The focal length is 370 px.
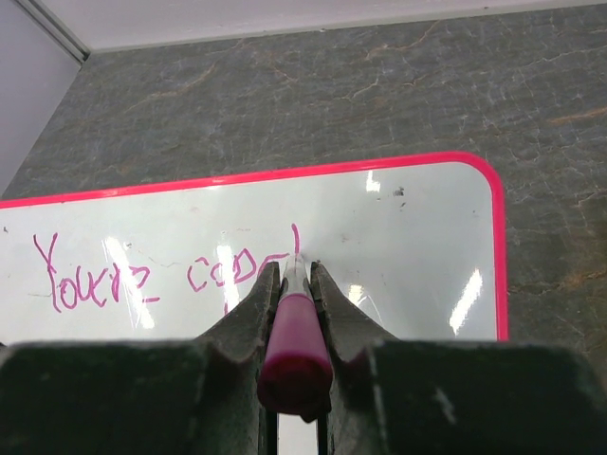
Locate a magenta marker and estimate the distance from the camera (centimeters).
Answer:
(296, 332), 8.3 centimeters

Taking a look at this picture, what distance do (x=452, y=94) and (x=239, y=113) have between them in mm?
284

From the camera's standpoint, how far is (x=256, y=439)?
0.240ft

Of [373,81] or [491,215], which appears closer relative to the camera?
[491,215]

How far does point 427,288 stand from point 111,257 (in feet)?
0.692

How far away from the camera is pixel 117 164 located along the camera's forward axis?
572 mm

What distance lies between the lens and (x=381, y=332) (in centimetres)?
8.4

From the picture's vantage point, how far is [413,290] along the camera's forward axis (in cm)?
21.0

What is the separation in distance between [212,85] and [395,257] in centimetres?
47.8

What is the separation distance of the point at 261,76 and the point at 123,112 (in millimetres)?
256

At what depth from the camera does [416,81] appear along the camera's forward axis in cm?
45.2

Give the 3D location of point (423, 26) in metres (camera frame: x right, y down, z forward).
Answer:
(0.161, -0.268, 0.487)

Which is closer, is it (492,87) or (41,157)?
(492,87)

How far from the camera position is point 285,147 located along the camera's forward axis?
18.72 inches

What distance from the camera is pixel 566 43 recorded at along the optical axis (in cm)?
40.8

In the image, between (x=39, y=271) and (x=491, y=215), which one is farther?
(x=39, y=271)

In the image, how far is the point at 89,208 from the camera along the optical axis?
0.257 m

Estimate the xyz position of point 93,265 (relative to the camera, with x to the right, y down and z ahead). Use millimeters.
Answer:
(-150, 27, 264)
